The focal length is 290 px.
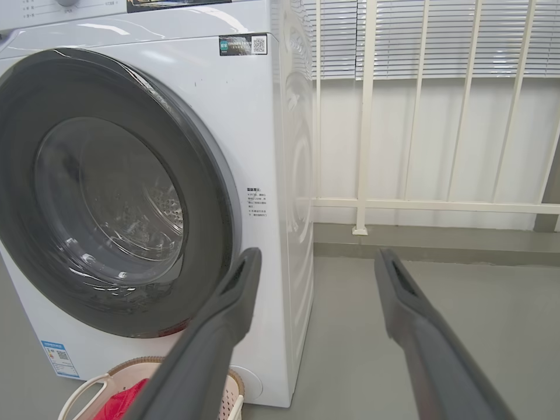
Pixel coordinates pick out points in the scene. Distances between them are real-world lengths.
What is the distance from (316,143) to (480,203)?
0.741 meters

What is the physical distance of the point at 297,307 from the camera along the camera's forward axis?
24.40 inches

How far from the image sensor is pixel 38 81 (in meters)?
0.427

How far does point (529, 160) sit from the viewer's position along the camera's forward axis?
3.530ft

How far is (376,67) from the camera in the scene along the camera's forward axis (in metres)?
1.100

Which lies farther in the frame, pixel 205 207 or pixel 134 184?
pixel 134 184

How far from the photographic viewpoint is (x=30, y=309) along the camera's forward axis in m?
0.634

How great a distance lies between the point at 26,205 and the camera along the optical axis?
1.743 feet

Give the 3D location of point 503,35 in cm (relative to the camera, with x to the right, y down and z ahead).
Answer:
(84.0, -65.9, 96.5)

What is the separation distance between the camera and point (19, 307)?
0.996 metres

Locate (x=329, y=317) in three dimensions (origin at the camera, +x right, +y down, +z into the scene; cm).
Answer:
(14.7, 32.2, 84.7)

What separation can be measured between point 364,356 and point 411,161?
804 millimetres

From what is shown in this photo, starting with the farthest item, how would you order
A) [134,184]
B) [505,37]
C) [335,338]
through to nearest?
[505,37], [335,338], [134,184]

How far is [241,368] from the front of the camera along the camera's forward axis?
0.553 m

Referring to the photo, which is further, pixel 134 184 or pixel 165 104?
pixel 134 184

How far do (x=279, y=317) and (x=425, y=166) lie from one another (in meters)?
0.993

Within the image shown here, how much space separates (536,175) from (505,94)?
0.374m

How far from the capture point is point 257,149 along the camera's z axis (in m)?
0.417

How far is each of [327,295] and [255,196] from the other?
0.618 m

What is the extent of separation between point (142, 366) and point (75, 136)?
1.475ft

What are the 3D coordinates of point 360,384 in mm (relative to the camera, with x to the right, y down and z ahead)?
(182, 396, 629)

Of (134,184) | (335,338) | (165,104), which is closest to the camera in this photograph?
(165,104)

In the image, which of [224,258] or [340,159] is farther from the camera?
[340,159]
